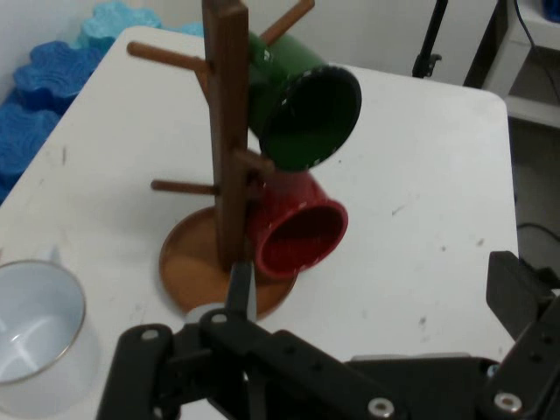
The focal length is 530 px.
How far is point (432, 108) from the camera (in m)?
0.767
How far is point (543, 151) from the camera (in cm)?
155.6
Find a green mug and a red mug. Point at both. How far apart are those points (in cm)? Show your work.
Green mug: pixel (304, 100), depth ~ 44.1 cm
Red mug: pixel (296, 225), depth ~ 55.7 cm
Gap in the image plane ~ 10.8 cm
Depth gap = 55.7 - 44.1 = 11.6 cm
Total distance = sqrt(gap in the image plane**2 + depth gap**2) = sqrt(10.8**2 + 11.6**2) = 15.8 cm
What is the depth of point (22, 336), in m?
0.497
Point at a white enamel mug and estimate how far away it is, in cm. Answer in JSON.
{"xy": [49, 345], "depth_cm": 50.0}
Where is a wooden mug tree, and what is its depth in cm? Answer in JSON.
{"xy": [201, 249], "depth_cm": 56.7}
